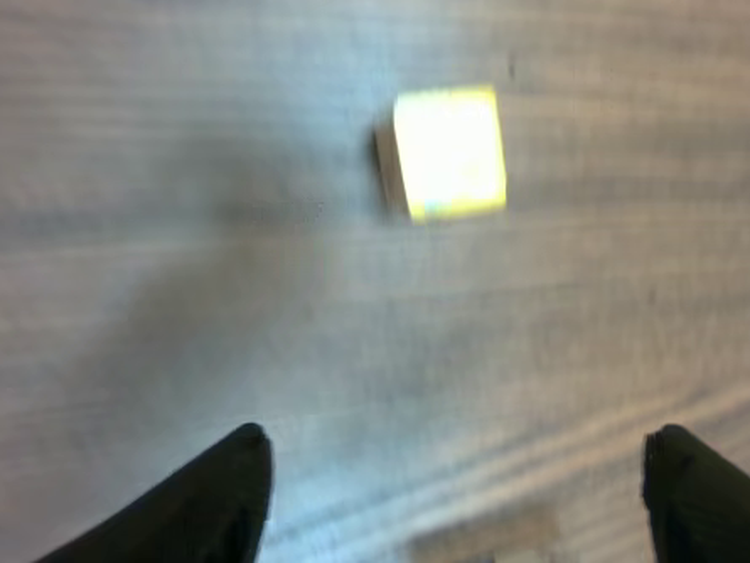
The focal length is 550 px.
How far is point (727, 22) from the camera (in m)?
0.210
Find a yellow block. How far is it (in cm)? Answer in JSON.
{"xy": [445, 123], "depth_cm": 15.0}
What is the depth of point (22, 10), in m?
0.144
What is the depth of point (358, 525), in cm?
18.8
